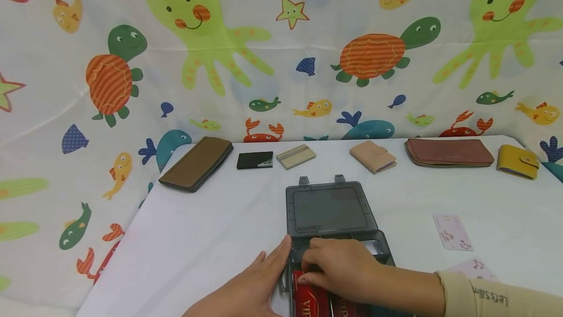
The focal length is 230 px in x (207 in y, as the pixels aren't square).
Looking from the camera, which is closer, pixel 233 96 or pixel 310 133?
pixel 233 96

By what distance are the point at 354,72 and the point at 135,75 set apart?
504 millimetres

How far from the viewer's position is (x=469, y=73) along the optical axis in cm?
53.4

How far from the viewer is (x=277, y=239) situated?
457 millimetres

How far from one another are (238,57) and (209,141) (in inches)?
10.80

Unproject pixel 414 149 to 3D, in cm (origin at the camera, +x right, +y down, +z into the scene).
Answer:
(35.7, -2.7, 59.1)

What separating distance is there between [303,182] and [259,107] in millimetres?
258

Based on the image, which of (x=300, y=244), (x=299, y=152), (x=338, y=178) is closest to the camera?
(x=300, y=244)

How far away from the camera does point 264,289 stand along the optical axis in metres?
0.34

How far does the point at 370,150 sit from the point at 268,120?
0.985 ft

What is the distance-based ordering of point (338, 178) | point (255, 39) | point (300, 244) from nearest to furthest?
1. point (300, 244)
2. point (255, 39)
3. point (338, 178)

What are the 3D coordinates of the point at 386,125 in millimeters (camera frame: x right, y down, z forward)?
(312, -108, 666)

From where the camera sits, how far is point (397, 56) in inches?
20.35

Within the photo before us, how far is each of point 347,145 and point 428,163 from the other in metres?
0.21

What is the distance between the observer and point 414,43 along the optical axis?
494 mm

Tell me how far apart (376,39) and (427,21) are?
10.2cm

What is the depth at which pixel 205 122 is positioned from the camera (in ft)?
2.24

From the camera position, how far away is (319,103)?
618 mm

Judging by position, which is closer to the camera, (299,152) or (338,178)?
(338,178)

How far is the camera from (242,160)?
64.5 centimetres

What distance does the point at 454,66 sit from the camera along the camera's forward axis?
0.52 m

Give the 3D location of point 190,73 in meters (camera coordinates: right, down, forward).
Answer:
(-0.213, -0.222, 0.566)

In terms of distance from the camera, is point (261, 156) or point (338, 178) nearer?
point (338, 178)
